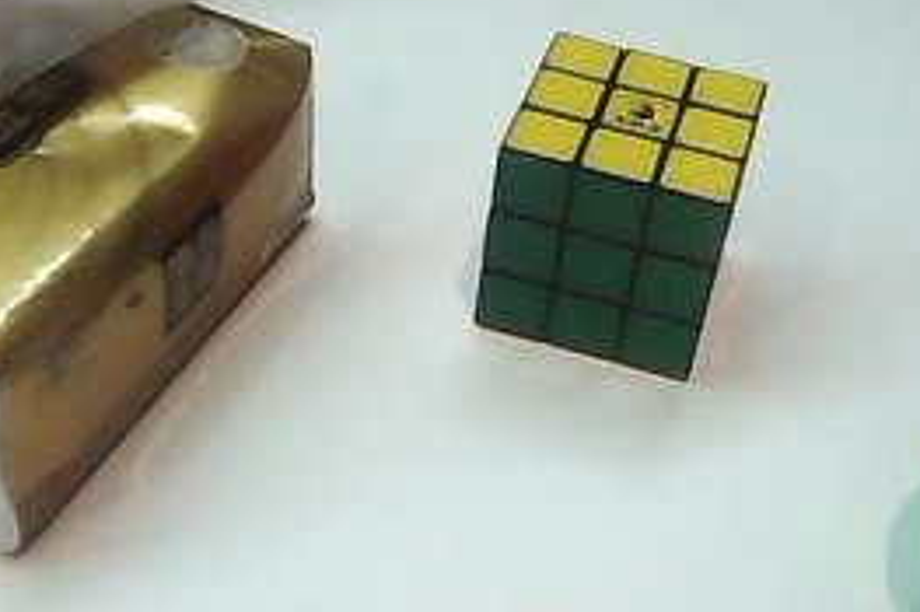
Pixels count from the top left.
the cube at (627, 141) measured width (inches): 2
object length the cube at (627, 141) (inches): 3
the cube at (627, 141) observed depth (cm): 38
